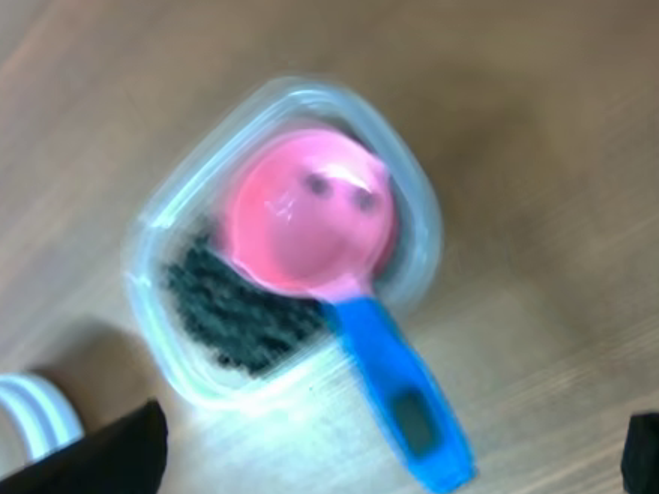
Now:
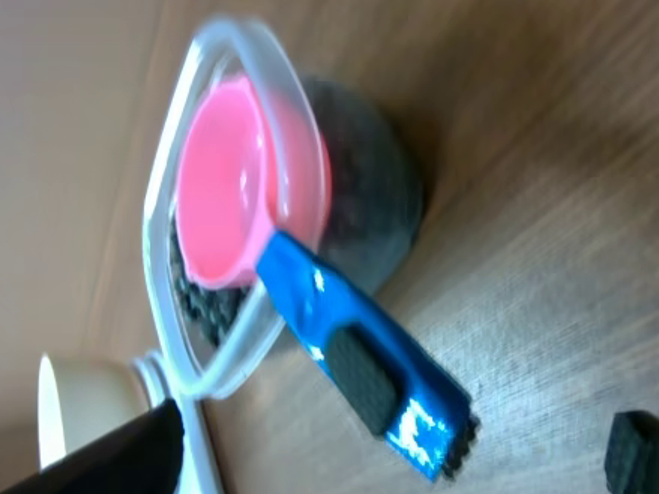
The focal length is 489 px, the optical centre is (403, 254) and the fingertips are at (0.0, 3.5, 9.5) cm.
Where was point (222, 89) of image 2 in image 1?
[333, 138]
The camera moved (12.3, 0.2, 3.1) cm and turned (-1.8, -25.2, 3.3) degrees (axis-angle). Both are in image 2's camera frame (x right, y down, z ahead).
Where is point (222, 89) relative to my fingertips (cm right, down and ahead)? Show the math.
In image 1: (333, 138)
Lens distortion: small
Corrected for the turn = (333, 138) rotated by (1.8, 25.2, -3.3) degrees = (546, 115)
Disparity in x = 546 - 222 = 324 px
Pixels from centre = 546 - 403 = 143 px
Depth = (focal length · move right - pixels from centre · move ahead) / disparity = (489 · 12.3 - 143 · 3.1) / 324 = (6014.7 - 443.3) / 324 = 5571.4 / 324 = 17.2 cm
Right of the camera = (x - centre x) · depth / focal length = (222 - 403) · 17.2 / 489 = -6.4 cm
Down from the camera = (y - centre y) · depth / focal length = (89 - 254) · 17.2 / 489 = -5.8 cm
From the fingertips = (right, down, depth) - fingertips = (-6.4, -5.8, 17.2) - (0.0, 3.5, 9.5) = (-6.4, -9.3, 7.7) cm
Would the fingertips close on that exact spot? no
